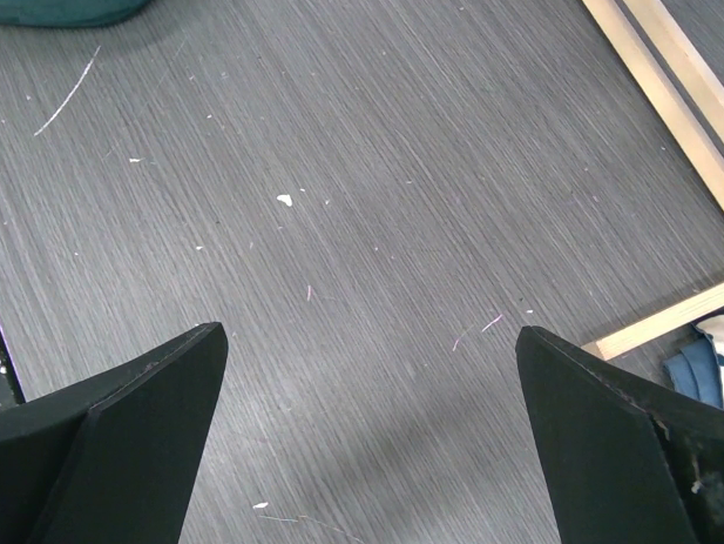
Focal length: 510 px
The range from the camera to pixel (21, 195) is 339 mm.
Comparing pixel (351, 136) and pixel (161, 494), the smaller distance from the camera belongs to pixel (161, 494).
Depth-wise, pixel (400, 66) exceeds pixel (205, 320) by 48 mm.
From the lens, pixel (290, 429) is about 296 mm away.
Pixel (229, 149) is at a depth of 346 mm.
